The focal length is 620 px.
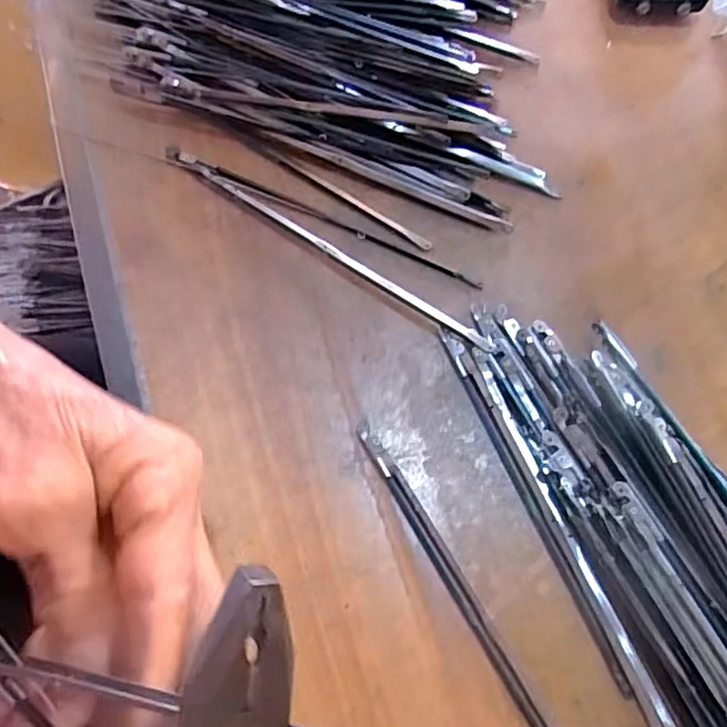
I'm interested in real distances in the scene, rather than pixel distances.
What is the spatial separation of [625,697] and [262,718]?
0.548 feet

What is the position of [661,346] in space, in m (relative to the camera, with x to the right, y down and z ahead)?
(0.142, -0.008, 0.285)

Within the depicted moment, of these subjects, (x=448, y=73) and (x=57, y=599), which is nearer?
(x=57, y=599)

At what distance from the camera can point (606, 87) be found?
1.140 feet

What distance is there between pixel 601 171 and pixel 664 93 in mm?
71

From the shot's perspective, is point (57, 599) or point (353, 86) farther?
point (353, 86)

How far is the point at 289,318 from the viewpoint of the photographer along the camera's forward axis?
28.9 cm

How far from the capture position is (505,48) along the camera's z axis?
1.149 feet

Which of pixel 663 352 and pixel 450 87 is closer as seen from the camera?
pixel 663 352

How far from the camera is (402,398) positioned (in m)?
0.28

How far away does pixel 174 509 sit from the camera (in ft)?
0.61

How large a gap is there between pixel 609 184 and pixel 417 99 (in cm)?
10.9

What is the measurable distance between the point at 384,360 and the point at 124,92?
193 mm

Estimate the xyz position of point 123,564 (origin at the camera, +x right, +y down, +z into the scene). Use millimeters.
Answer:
(-68, 58, 179)

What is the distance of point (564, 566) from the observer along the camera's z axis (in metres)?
0.25

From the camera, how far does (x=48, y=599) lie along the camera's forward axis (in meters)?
0.18

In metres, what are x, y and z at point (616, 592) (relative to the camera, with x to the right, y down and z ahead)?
(0.100, 0.091, 0.232)

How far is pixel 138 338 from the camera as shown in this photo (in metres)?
0.29

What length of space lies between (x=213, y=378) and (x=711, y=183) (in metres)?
0.27

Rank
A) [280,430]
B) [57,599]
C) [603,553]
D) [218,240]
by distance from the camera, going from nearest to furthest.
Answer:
[57,599], [603,553], [280,430], [218,240]

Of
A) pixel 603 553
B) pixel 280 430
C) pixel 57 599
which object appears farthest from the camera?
pixel 280 430

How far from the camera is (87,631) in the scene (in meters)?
0.18

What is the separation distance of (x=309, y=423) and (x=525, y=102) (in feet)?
0.69
